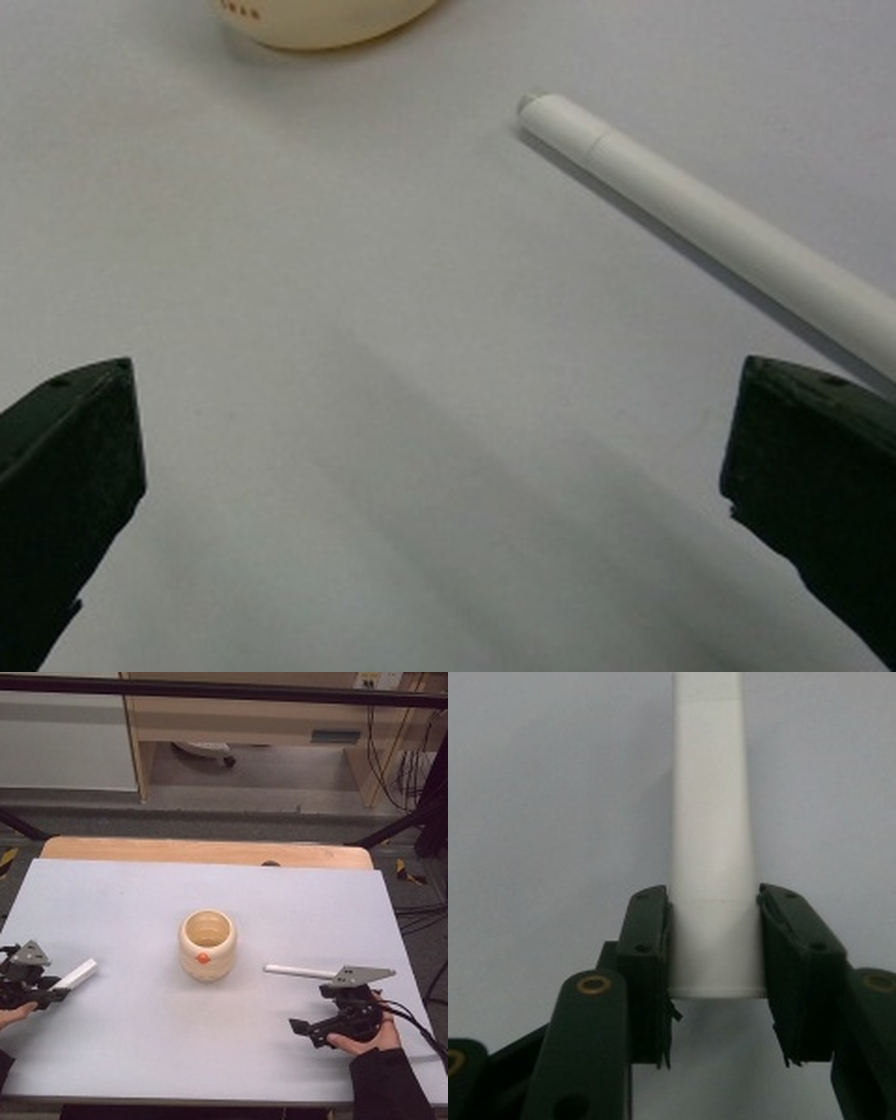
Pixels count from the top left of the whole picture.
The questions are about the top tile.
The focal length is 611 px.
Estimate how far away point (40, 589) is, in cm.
6.7
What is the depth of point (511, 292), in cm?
15.2
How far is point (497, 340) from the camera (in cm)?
14.6
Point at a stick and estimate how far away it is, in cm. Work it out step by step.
Pixel: (732, 239)
Opposite edges: (738, 274), (770, 224)
Size in pixels = √((770 - 738)² + (274 - 224)²) = 59 px
True size ≈ 1.3 cm
Distance from the camera = focal length × true size / size in pixels = 611 × 1.3 / 59 = 13.5 cm
